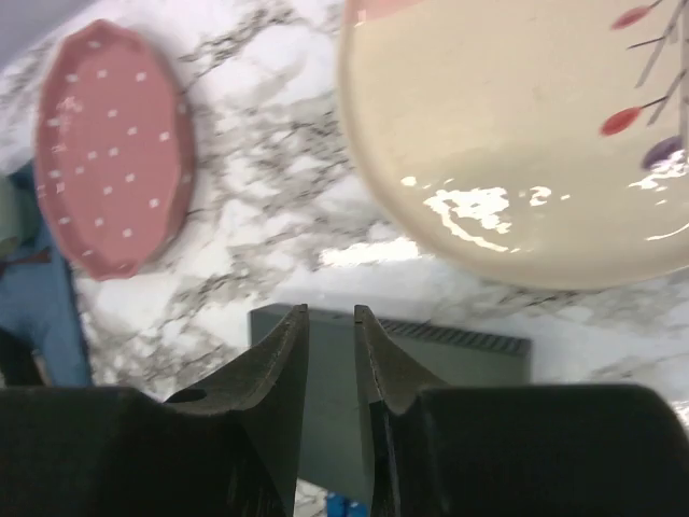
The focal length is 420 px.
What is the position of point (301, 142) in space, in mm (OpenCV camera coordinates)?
(-27, -71, 254)

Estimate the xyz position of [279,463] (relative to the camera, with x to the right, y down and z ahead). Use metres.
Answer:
(-0.015, 0.045, 0.094)

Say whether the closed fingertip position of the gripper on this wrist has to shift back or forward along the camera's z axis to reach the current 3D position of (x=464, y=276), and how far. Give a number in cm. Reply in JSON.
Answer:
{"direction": "forward", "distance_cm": 6.4}

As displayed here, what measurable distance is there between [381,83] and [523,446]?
0.21 meters

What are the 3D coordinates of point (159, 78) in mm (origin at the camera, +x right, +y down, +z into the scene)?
(-125, -122, 279)

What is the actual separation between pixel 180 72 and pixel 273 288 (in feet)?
0.56

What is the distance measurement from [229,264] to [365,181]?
0.418 ft

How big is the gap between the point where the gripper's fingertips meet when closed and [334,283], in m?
0.10

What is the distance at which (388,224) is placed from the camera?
0.758 ft

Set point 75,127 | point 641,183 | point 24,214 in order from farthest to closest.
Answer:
point 24,214 → point 75,127 → point 641,183

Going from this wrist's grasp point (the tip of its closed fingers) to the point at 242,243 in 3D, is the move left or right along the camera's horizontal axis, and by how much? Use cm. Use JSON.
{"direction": "left", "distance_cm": 6.5}

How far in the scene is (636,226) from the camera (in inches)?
6.49

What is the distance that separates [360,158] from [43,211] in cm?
35.6

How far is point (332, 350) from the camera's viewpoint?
231 mm

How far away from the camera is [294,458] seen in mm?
118

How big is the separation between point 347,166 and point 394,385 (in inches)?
7.02

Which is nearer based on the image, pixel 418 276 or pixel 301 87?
pixel 418 276

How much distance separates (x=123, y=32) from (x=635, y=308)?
352mm

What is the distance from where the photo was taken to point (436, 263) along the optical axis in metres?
0.22

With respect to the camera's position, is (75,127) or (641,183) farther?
(75,127)

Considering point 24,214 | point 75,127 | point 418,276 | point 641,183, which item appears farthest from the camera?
point 24,214

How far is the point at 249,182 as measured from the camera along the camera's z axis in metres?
0.28

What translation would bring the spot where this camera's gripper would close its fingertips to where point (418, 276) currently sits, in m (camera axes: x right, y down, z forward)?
(0.044, -0.011, 0.076)

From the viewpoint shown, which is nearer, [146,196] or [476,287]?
[476,287]

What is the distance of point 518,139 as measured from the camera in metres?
0.19

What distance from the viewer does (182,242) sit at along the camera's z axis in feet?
1.05

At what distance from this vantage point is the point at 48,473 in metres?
0.03
